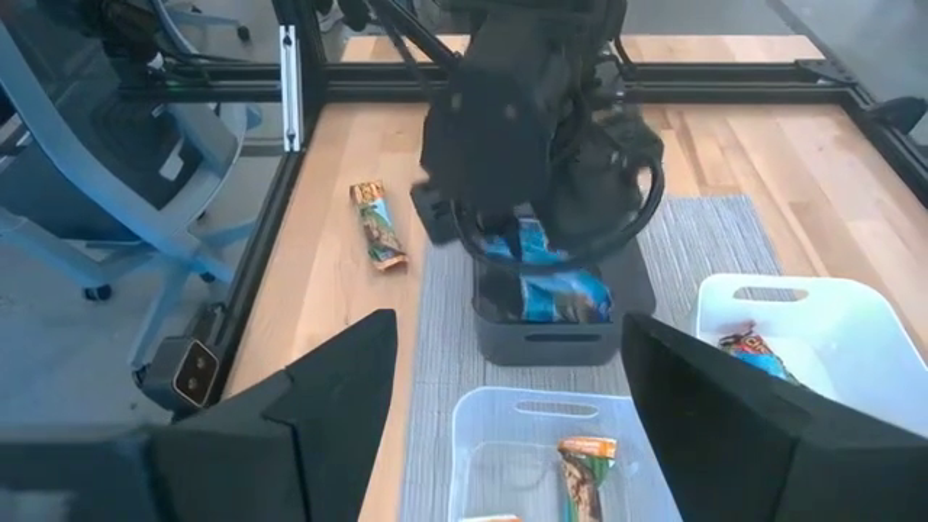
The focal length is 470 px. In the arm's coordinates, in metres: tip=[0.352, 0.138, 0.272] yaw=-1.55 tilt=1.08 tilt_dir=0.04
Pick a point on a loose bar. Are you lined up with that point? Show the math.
Loose bar: pixel (374, 222)
Going straight down, the gripper lands: below the picture
Gap right in the picture ≈ -0.117 m
Gap up in the picture ≈ 0.300 m
Picture right, in the arm's axes = (cos(yaw), sin(yaw)) = (cos(-1.55), sin(-1.55)) = (0.021, -1.000)
Picture up, in the arm's axes = (-sin(yaw), cos(yaw)) = (1.000, 0.021)
Move = gap right · picture right + gap up · picture up = -0.117 · (0.021, -1.000) + 0.300 · (1.000, 0.021) = (0.298, 0.123) m
New position = tip + move = (0.352, 0.138) + (0.298, 0.123) = (0.650, 0.261) m
Length of the move = √(0.298² + 0.123²) = 0.322 m
Lined up (within 0.02 m)? 0.322 ≥ 0.02, so no
